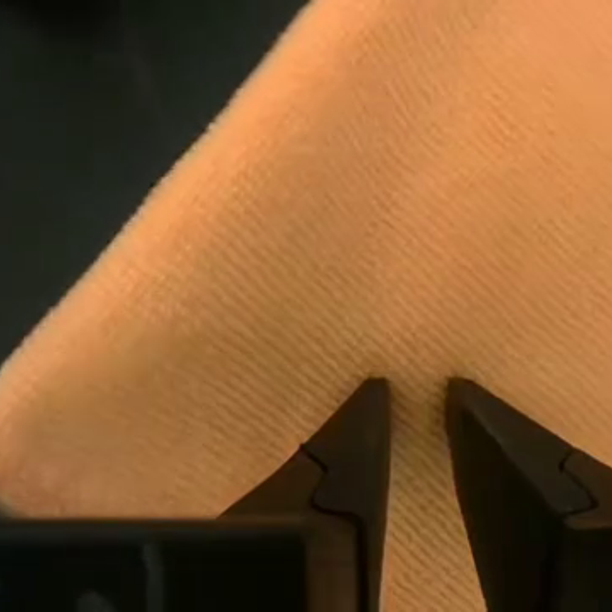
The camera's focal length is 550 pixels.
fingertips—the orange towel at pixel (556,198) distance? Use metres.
Roughly 0.050 m.
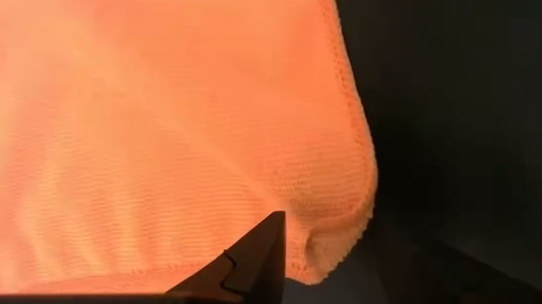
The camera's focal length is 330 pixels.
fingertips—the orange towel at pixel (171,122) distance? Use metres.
Roughly 0.075 m.
